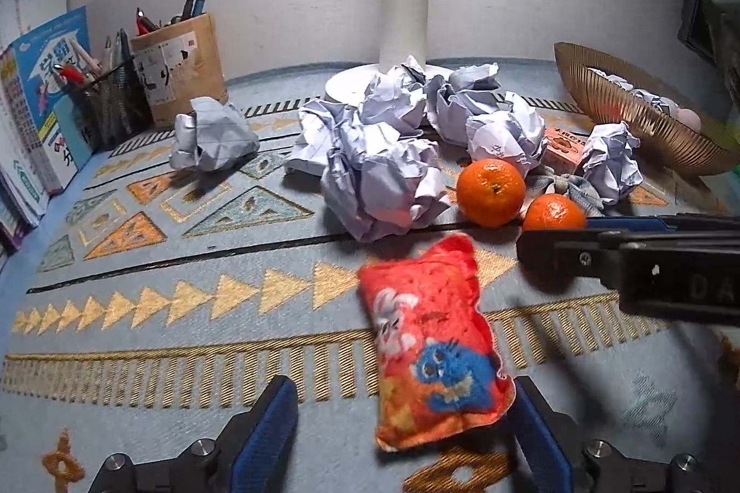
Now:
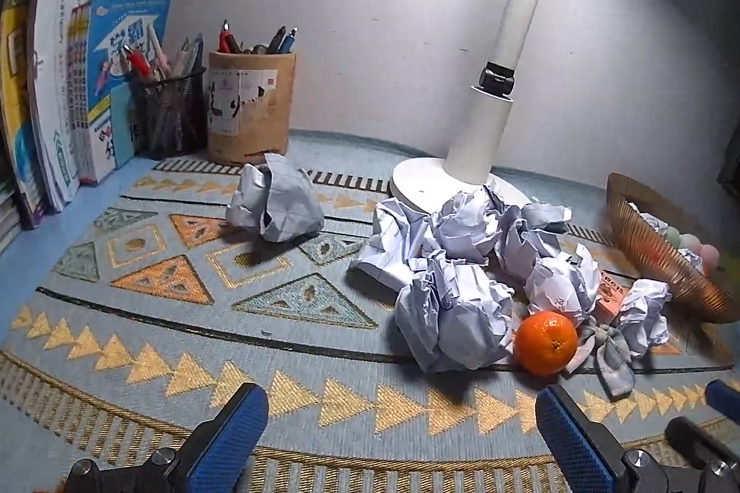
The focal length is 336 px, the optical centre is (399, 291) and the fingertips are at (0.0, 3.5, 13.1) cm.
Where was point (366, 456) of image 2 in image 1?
[306, 332]
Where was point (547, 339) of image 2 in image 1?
[485, 184]
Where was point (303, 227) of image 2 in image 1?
[237, 151]
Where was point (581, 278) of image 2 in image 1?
[518, 125]
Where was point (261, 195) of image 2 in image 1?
[193, 134]
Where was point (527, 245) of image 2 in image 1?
[455, 105]
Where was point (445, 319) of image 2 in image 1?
[361, 180]
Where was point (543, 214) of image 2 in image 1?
[468, 76]
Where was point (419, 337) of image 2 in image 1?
[344, 207]
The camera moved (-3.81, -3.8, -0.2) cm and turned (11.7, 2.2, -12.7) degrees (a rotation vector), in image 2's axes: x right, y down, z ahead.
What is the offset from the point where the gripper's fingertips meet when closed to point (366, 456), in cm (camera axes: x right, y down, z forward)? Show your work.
Same point in image 1: (306, 332)
Lens distortion: large, but it mostly cancels out here
With the camera's turn undone = (306, 332) rotated by (-11.7, -2.2, 12.7) degrees = (273, 380)
Disparity in x = 273 − 366 = -93 px
Pixels from centre = 273 − 399 = -126 px
Depth = (focal length × move right − pixels from centre × move ahead) ÷ disparity = (336 × (-3.81) − (-126) × (-0.2)) ÷ (-93) = (-1280.16 − 25.2) ÷ (-93) = -1305.36 ÷ (-93) = 14.0 cm
Right of the camera ≈ -1.5 cm
Down from the camera ≈ 7.5 cm
Offset = (right, down, depth) − fingertips = (-1.5, 7.5, 14.0) − (0.0, 3.5, 13.1) = (-1.5, 4.0, 0.9) cm
Between the fingers? no
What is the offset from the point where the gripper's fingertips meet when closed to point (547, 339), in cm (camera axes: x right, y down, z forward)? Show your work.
Same point in image 1: (485, 184)
Lens distortion: too large to triangulate
Depth by eye ≈ 17.3 cm
Right of the camera ≈ 8.3 cm
Down from the camera ≈ 2.7 cm
Offset = (right, down, depth) − fingertips = (8.3, 2.7, 17.3) − (0.0, 3.5, 13.1) = (8.3, -0.8, 4.2) cm
Between the fingers? no
